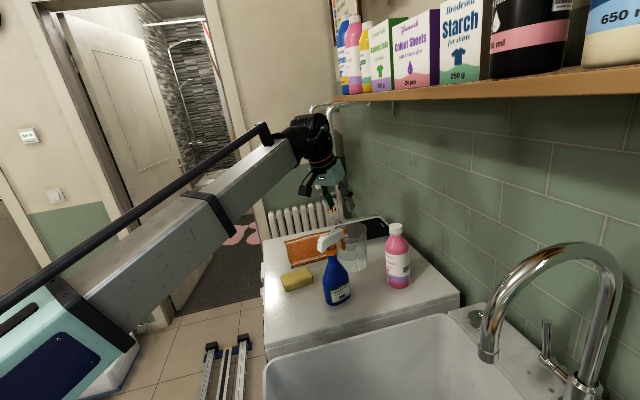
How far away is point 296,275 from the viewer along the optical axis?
36.78 inches

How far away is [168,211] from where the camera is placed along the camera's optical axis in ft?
1.35

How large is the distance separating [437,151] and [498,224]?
280 millimetres

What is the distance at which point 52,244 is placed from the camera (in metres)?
1.74

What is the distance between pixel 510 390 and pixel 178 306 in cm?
227.8

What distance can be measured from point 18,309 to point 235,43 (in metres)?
1.64

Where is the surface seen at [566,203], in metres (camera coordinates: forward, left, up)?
(0.487, -0.430, -0.006)

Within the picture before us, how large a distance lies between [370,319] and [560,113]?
625mm

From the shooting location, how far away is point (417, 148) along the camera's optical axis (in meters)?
0.95

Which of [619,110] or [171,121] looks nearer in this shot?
[619,110]

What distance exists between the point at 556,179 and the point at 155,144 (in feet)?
8.04

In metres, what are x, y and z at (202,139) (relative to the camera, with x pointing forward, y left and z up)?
(4.179, 1.761, 0.907)

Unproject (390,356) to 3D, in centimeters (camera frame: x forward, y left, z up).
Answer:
(73.2, -18.5, -41.1)

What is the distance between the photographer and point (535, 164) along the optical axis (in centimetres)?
53.0

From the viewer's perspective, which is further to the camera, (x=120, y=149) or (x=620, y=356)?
(x=120, y=149)

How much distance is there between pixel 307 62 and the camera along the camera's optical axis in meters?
1.69

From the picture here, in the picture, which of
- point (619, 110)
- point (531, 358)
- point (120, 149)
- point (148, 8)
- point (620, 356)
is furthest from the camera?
point (148, 8)

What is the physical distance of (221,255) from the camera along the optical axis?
2.97 meters

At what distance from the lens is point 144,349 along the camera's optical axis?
1.89 meters

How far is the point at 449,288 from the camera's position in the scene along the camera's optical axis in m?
0.82

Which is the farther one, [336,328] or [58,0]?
[58,0]

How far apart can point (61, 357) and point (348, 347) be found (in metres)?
0.57

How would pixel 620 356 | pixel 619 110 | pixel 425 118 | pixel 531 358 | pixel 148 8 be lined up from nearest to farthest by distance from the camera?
pixel 619 110, pixel 620 356, pixel 531 358, pixel 425 118, pixel 148 8
